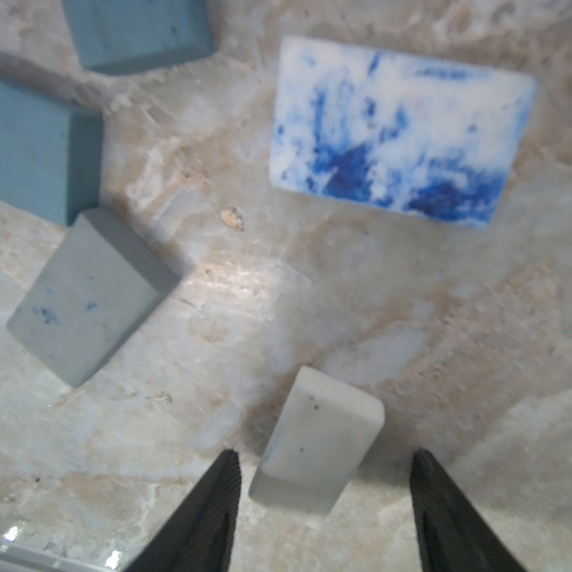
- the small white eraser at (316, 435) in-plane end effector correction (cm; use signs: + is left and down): 0.4, -1.7
